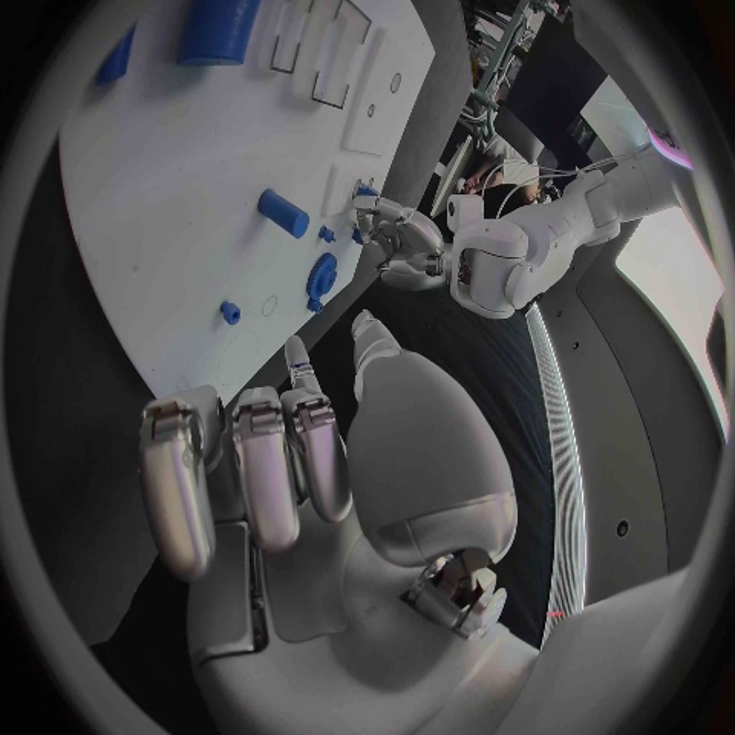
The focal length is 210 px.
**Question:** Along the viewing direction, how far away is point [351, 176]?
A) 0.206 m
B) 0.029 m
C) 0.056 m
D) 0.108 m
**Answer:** A) 0.206 m

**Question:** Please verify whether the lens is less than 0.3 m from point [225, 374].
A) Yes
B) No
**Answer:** A) Yes

